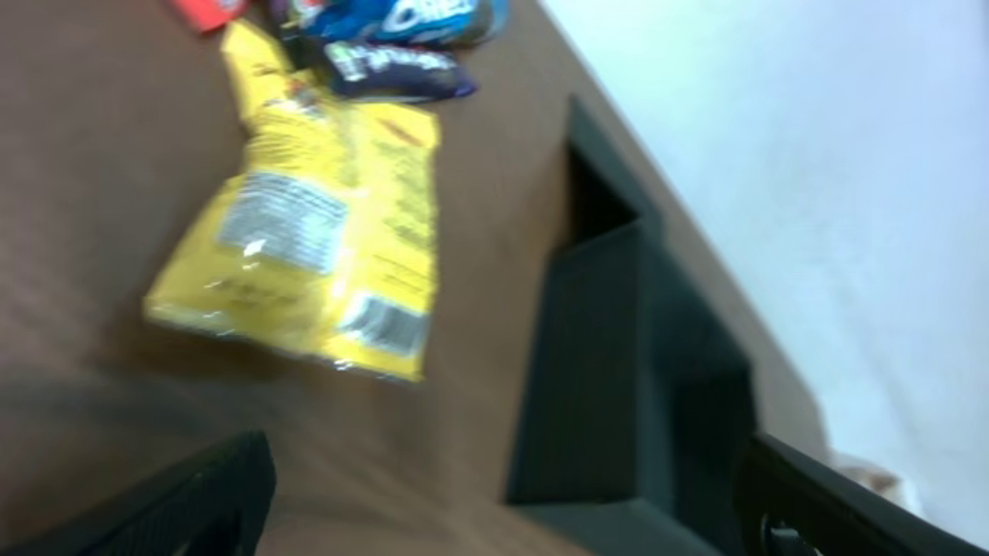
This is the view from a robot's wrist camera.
Which direction in the image should the yellow packet move to be in line with the gripper? Say right or left.
Right
Is the gripper to the right or left of the Cadbury Dairy Milk bar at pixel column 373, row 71 in the image?
Right
For reaching the yellow packet, does the Cadbury Dairy Milk bar go up or down in the picture?
Down
